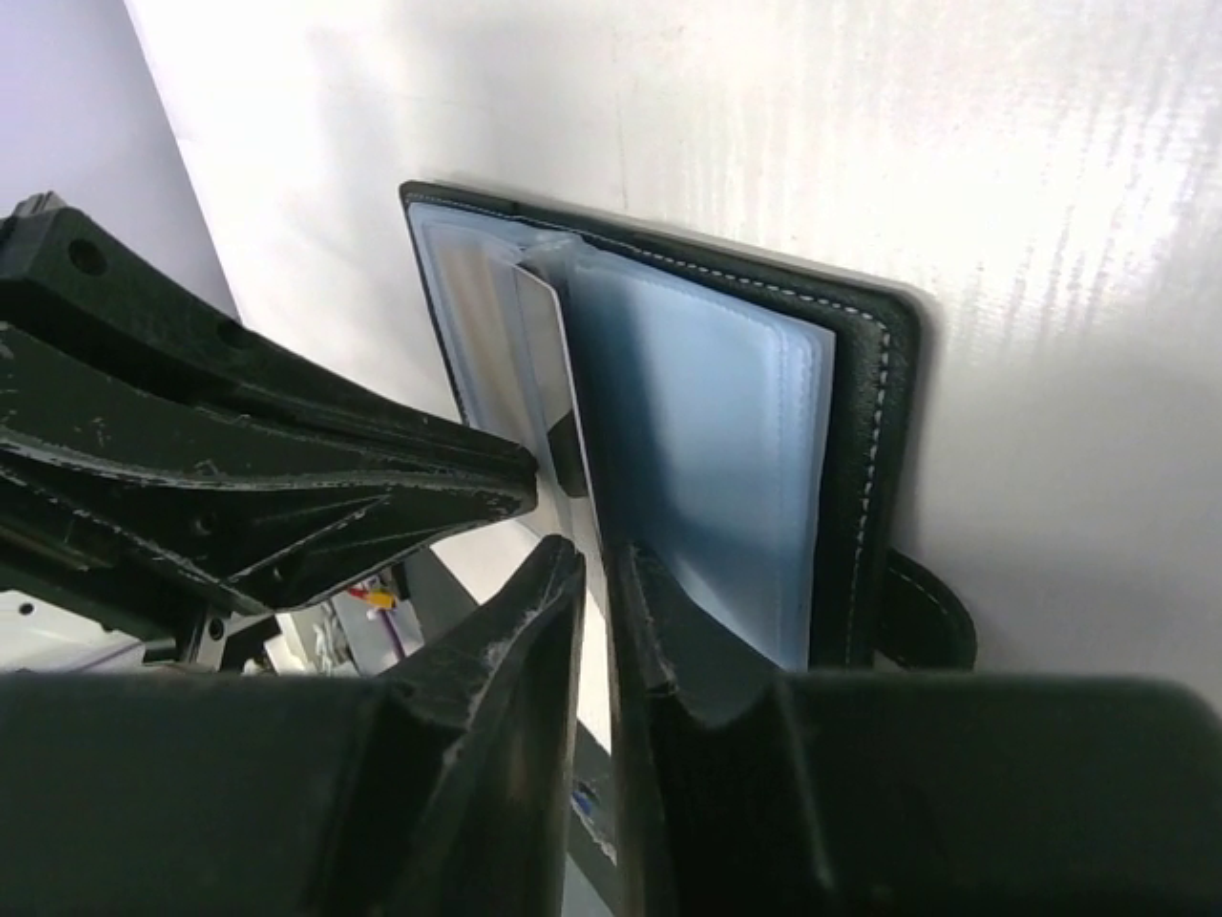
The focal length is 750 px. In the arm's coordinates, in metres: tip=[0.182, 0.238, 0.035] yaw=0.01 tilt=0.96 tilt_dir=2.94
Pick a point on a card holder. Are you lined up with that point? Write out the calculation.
Card holder: pixel (739, 386)
Spot straight below the gripper: (675, 504)
Error right in the picture ≈ 0.013 m
Error up in the picture ≈ 0.038 m
Picture right, in the arm's axes = (cos(yaw), sin(yaw)) = (cos(0.01), sin(0.01)) = (1.000, 0.010)
Picture up, in the arm's axes = (-sin(yaw), cos(yaw)) = (-0.010, 1.000)
Move = error right × picture right + error up × picture up = 0.013 × (1.000, 0.010) + 0.038 × (-0.010, 1.000) = (0.013, 0.038) m
Target = tip + move = (0.182, 0.238) + (0.013, 0.038) = (0.195, 0.276) m
Length of the move = √(0.013² + 0.038²) = 0.040 m
Lined up (within 0.02 m)? 0.040 ≥ 0.02, so no
